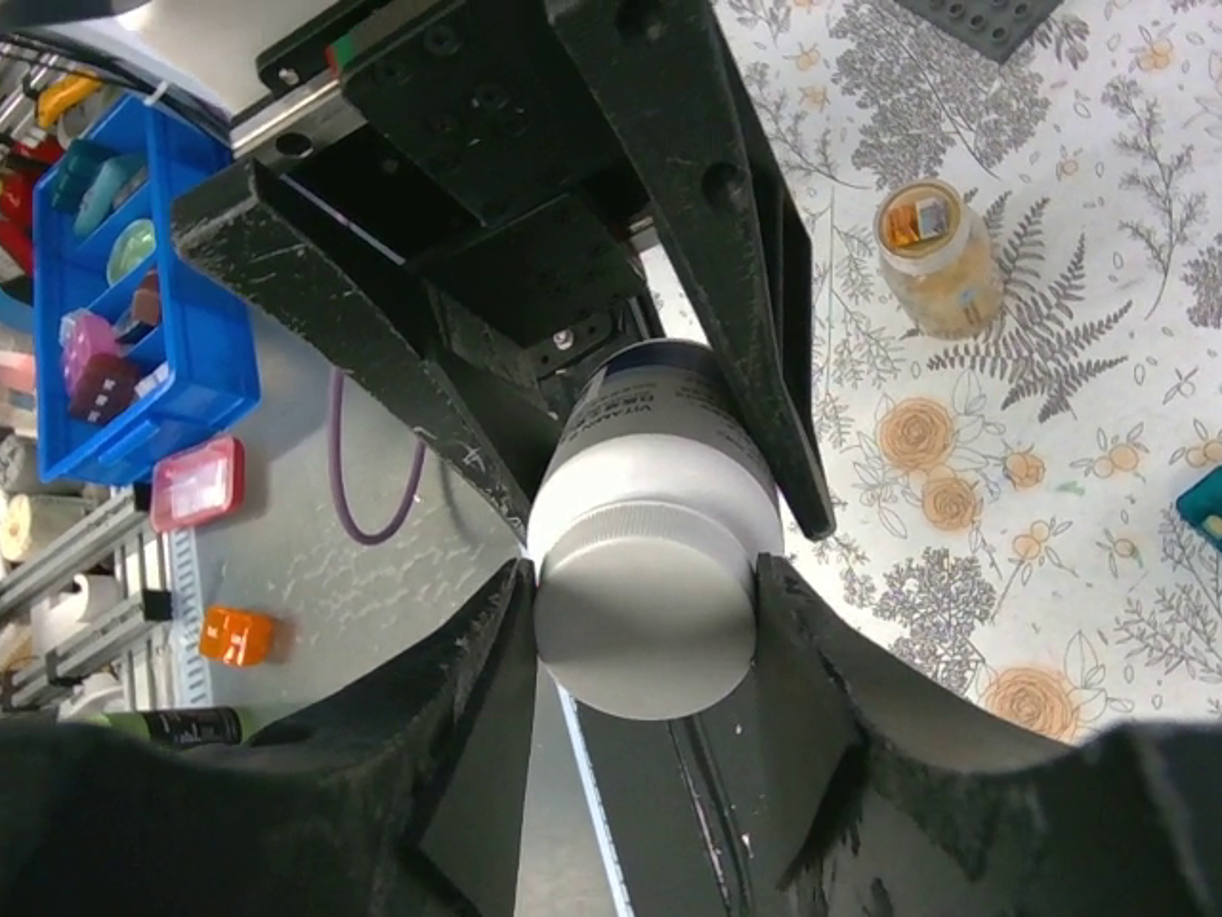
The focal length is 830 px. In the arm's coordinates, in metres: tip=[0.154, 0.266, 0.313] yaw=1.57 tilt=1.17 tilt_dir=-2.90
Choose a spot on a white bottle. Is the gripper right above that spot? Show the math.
White bottle: pixel (652, 530)
Going straight down, the gripper lands at: (965, 627)
Offset right in the picture ≈ 0.010 m (measured parallel to the ground, though from here the point appears left of the landing spot)
Offset up in the picture ≈ 0.004 m
Picture right, in the arm's axes = (cos(yaw), sin(yaw)) = (cos(1.57), sin(1.57)) = (0.001, 1.000)
Picture up, in the arm's axes = (-sin(yaw), cos(yaw)) = (-1.000, 0.001)
Move = offset right × picture right + offset up × picture up = 0.010 × (0.001, 1.000) + 0.004 × (-1.000, 0.001) = (-0.004, 0.010) m
Target = tip + move = (0.154, 0.266) + (-0.004, 0.010) = (0.150, 0.276) m
Length of the move = √((-0.004)² + 0.010²) = 0.011 m
Lined up (within 0.02 m)? 0.011 < 0.02, so yes
